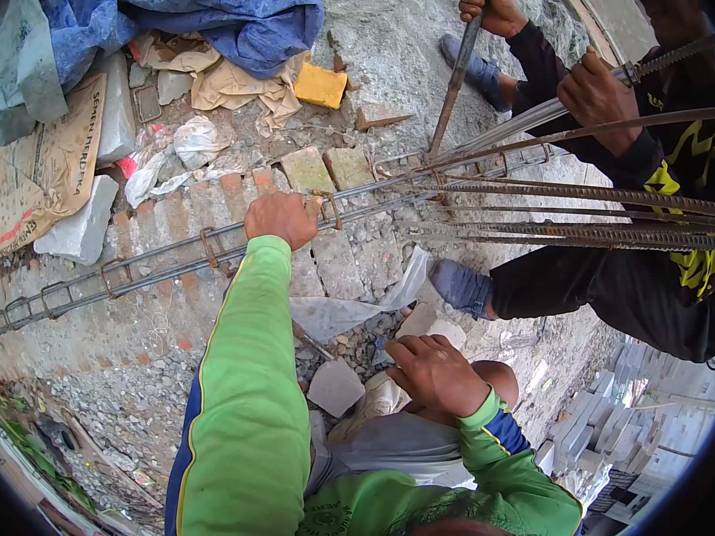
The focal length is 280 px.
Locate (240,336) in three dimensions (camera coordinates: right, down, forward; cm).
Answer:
(-9.8, 6.2, 21.6)

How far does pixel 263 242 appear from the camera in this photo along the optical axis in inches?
13.69

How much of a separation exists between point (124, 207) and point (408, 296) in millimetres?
680

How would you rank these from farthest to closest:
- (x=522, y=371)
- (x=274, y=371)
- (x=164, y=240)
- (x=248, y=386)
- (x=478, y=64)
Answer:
(x=522, y=371)
(x=478, y=64)
(x=164, y=240)
(x=274, y=371)
(x=248, y=386)

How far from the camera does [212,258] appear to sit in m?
0.391

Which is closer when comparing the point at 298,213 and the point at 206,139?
the point at 298,213

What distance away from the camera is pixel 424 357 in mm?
337

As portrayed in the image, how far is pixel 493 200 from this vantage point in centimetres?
66.0

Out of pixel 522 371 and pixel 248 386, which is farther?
pixel 522 371

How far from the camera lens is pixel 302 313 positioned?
0.552m

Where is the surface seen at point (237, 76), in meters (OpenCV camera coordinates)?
(-0.265, -0.415, 0.454)

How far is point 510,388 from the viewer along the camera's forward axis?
371 millimetres

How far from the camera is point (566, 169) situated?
780 millimetres

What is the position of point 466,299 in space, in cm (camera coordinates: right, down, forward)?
(27.0, 8.4, 64.5)

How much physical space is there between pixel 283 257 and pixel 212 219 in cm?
23.3

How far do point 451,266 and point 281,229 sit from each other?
0.423 m

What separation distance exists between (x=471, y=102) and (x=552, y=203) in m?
0.479

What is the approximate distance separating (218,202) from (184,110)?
0.257 metres

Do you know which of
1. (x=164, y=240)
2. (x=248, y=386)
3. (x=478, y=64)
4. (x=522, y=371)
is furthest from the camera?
(x=522, y=371)

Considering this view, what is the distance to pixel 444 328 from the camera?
24.34 inches

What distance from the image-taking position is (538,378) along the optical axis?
934 millimetres

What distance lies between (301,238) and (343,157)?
24.3 centimetres

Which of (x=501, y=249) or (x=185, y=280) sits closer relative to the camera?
(x=185, y=280)
